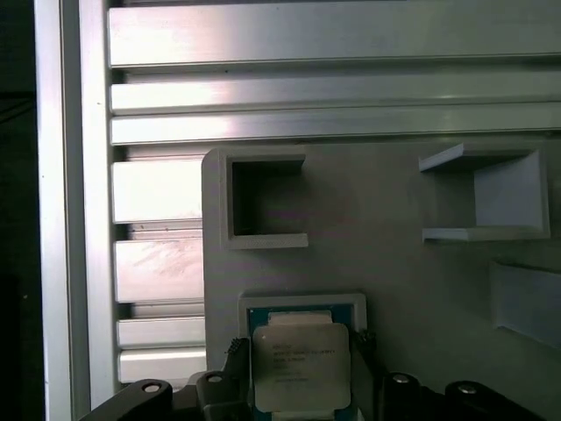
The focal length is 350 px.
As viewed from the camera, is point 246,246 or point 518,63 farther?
point 518,63

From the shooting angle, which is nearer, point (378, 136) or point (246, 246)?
point (246, 246)

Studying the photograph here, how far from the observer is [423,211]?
0.171 metres

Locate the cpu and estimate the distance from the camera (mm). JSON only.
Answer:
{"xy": [302, 367], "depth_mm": 151}

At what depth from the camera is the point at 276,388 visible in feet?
0.496

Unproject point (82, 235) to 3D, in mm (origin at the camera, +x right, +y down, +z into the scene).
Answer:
(-101, 10, 176)

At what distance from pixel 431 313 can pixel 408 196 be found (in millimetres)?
59

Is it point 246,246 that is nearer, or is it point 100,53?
point 246,246

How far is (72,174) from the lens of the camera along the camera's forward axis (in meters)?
0.176

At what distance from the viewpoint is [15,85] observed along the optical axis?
102.4 centimetres

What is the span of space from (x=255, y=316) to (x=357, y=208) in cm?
7.1

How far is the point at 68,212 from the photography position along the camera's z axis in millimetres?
174

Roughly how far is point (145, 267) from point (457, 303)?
6.15 inches

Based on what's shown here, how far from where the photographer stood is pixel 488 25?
0.590 ft

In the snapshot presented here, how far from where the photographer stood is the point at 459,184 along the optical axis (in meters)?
0.171

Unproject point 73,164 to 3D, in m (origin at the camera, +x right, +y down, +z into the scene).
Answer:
(-0.105, -0.026, 0.176)

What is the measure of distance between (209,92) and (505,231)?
148mm

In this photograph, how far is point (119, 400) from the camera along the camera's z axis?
0.096 m
